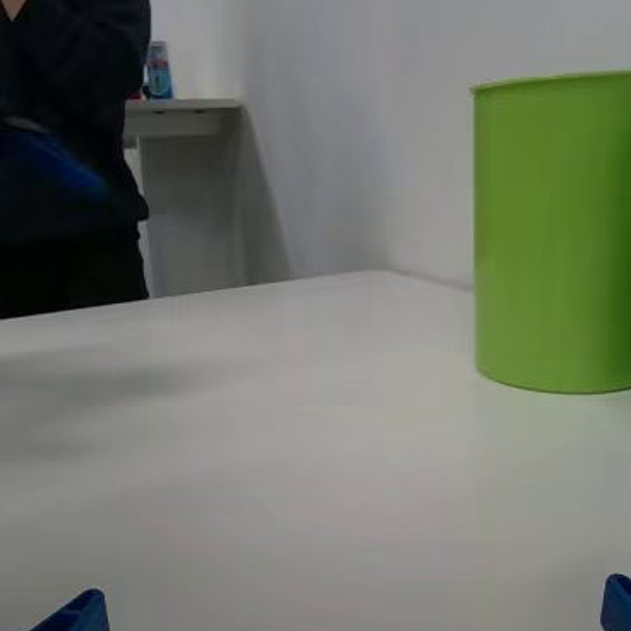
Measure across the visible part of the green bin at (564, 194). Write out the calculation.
Physical span ≈ 21.9 cm
Edges: (570, 76), (570, 391)
Apparent span = 391 - 76 = 315 px
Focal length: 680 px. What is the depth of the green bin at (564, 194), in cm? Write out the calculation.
Depth = focal length × physical span / apparent span = 680 × 21.9 / 315 = 47.3 cm
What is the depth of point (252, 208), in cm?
155.0
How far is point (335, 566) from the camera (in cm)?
31.5
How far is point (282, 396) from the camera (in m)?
0.545
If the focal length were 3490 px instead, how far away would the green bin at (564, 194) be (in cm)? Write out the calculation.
Depth = focal length × physical span / apparent span = 3490 × 21.9 / 315 = 242.6 cm
